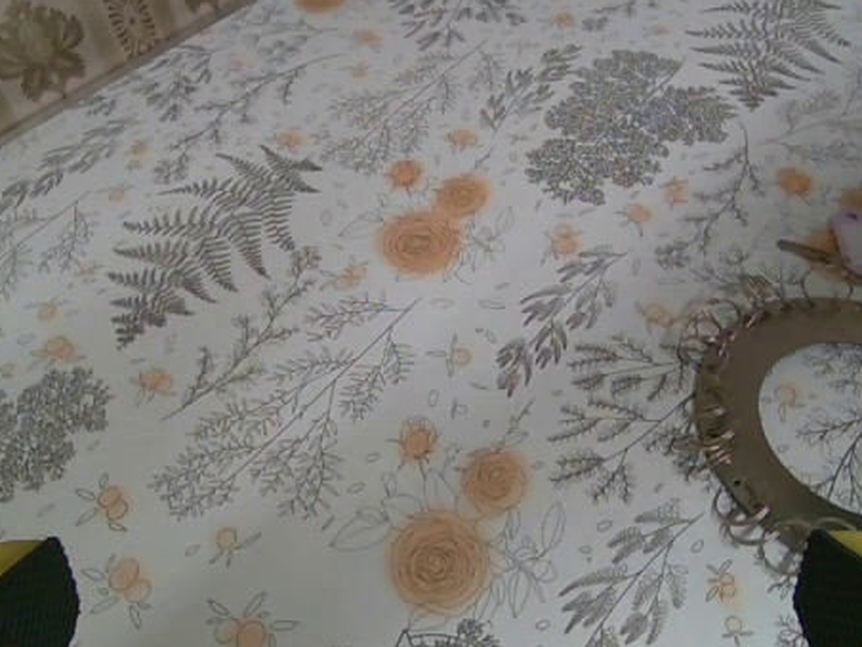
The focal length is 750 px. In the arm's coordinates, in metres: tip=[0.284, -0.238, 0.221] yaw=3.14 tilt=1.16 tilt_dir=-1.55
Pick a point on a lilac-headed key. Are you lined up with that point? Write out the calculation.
Lilac-headed key: pixel (857, 243)
Spot straight below the gripper: below the picture
Gap right in the picture ≈ 0.213 m
Gap up in the picture ≈ 0.237 m
Picture right, in the arm's axes = (cos(yaw), sin(yaw)) = (cos(3.14), sin(3.14)) = (-1.000, 0.002)
Picture up, in the arm's axes = (-sin(yaw), cos(yaw)) = (-0.002, -1.000)
Move = gap right · picture right + gap up · picture up = 0.213 · (-1.000, 0.002) + 0.237 · (-0.002, -1.000) = (-0.213, -0.237) m
Target = tip + move = (0.284, -0.238) + (-0.213, -0.237) = (0.071, -0.475) m
Length of the move = √((-0.213)² + (-0.237)²) = 0.319 m
Lined up (within 0.02 m)? 0.319 ≥ 0.02, so no
